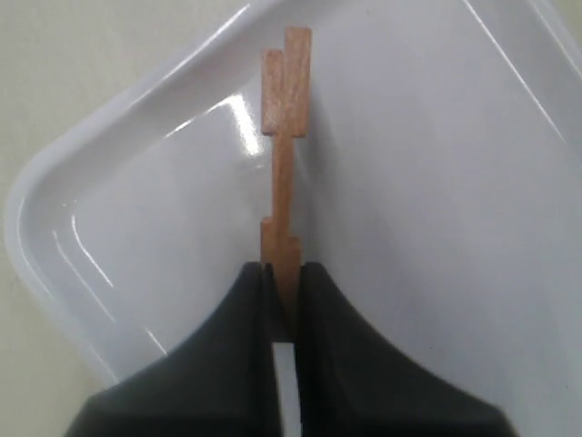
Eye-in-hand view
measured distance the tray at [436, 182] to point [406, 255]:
3 centimeters
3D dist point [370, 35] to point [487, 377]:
13 centimeters
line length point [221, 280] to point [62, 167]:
7 centimeters
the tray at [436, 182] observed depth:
16 centimeters
